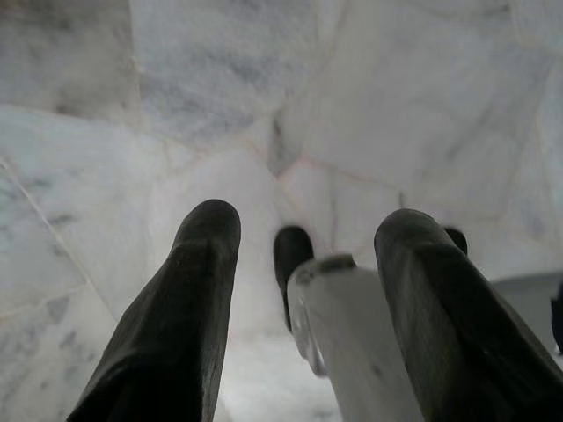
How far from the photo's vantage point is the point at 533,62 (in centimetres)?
63.3

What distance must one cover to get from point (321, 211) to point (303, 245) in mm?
70

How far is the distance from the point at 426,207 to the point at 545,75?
0.32 m

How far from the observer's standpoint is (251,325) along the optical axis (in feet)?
2.10

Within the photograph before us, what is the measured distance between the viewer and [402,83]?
0.63 m

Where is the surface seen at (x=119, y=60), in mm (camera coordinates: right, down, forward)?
(-280, -258, 599)

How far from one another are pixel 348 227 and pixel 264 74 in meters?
0.31

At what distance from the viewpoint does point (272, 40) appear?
1.997 ft

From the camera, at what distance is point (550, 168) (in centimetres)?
65.0

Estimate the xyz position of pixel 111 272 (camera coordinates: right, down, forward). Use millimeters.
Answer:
(-306, 106, 629)

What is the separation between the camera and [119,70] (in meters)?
0.60

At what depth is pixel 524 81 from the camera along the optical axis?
63.6 cm

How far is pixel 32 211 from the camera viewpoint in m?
0.62

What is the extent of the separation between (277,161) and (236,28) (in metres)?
0.24

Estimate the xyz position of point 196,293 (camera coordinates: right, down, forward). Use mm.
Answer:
(-16, 15, 66)

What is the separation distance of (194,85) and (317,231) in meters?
0.33

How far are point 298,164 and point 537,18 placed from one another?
499mm

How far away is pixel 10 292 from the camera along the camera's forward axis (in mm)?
624
